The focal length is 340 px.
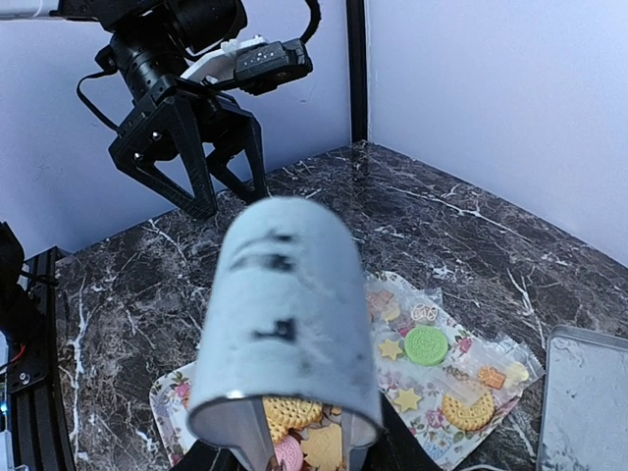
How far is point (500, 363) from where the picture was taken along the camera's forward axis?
0.25 meters

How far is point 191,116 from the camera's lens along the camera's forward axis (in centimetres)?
20.1

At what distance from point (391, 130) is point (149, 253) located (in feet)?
1.88

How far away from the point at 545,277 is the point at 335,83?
58.6cm

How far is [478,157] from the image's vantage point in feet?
1.86

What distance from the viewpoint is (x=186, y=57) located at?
0.827 feet

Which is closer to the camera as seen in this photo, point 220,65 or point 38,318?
point 220,65

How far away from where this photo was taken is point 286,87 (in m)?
0.65

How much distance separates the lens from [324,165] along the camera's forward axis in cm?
66.8

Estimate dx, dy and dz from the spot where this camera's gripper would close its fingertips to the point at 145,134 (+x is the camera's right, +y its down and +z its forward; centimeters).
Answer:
(-10.3, -11.7, 10.1)

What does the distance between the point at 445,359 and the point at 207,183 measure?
0.26 metres

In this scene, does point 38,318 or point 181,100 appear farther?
point 38,318

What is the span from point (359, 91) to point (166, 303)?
2.050 ft

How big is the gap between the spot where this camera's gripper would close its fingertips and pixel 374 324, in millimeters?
255

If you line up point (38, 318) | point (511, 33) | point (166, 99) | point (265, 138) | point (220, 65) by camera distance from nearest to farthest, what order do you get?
point (166, 99)
point (220, 65)
point (38, 318)
point (511, 33)
point (265, 138)

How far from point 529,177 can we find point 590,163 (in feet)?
0.39

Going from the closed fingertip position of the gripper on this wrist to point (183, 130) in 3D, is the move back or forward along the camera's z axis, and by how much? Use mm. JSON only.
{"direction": "forward", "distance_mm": 99}

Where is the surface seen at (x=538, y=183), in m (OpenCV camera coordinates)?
(0.401, -0.090, 0.478)

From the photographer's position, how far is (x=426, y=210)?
1.667 feet

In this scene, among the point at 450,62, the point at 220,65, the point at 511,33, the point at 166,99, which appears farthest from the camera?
the point at 450,62

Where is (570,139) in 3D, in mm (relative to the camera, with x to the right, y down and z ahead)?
(416, -151, 397)

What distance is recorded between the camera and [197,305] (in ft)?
1.25

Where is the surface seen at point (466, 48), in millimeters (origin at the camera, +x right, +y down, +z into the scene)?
(288, -333, 486)

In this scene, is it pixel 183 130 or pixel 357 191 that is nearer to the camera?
pixel 183 130

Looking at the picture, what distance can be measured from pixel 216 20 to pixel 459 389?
38.5 centimetres

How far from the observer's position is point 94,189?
1.690 feet

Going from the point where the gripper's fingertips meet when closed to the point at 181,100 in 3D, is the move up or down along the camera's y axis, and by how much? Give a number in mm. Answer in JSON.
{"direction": "up", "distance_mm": 138}
